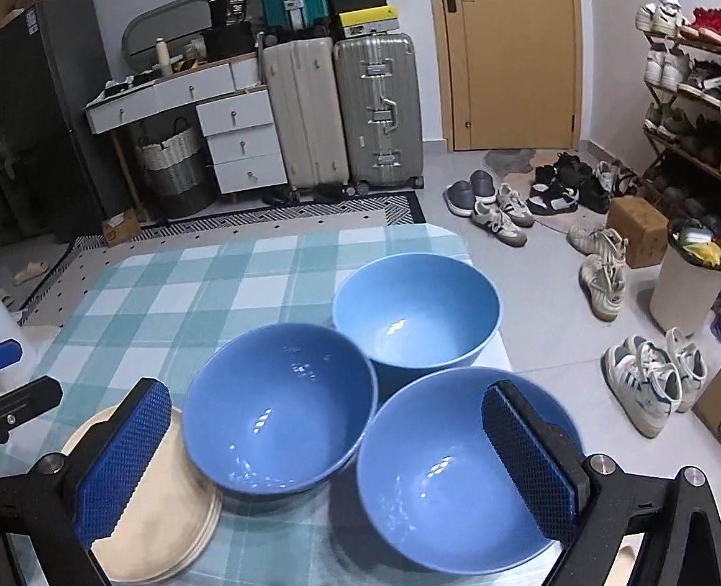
Operator: Which one is deeper in the image, the checked tablecloth at pixel column 197, row 283 or pixel column 350, row 212?
Robot: Pixel column 350, row 212 lies farther out.
Operator: Which one is deeper in the image, pixel column 521, row 284 or pixel column 331, row 216?
Robot: Pixel column 331, row 216 lies farther out.
Operator: Which one is deeper in the image, pixel column 613, row 125 or pixel column 361, row 5?
Robot: Pixel column 613, row 125 lies farther out.
Operator: Which one is deeper in the image, pixel column 629, row 219 or pixel column 589, row 160?
Robot: Pixel column 589, row 160 lies farther out.
Operator: How far off is pixel column 521, row 284 from pixel column 350, row 212, in meters?
Robot: It comes to 0.90 m.
